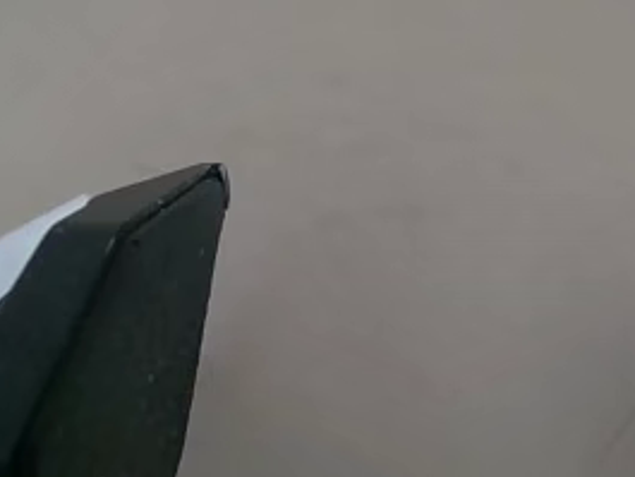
Q1. Estimate the distance from the camera to point (521, 308).
A1. Approximately 0.160 metres

Q2. is point (434, 394) further away than 0.3 metres from cam
A2. No

Q3. Measure how far point (434, 334) and point (434, 394) are from each other.
A3. Approximately 0.011 metres

Q4. Would you say point (65, 305) is behind point (528, 425), depth-wise, from the camera's view?
A4. No

